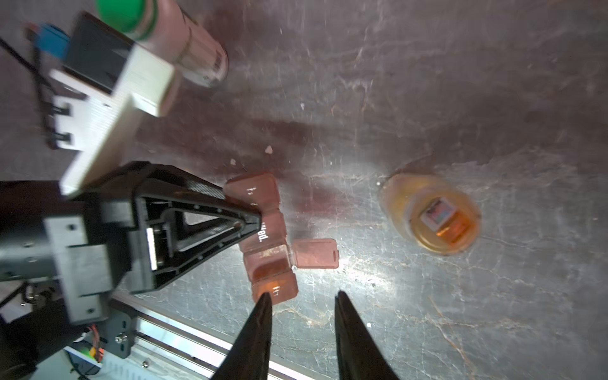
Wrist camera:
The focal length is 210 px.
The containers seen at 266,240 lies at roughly 0.177 m from the camera.
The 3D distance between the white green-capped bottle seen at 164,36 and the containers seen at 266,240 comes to 0.175 m.
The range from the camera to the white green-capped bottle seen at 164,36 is 0.172 m.
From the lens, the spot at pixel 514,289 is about 0.205 m away.
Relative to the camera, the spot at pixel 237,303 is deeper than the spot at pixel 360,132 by 0.050 m.
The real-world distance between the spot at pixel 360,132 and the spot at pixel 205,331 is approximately 0.312 m.
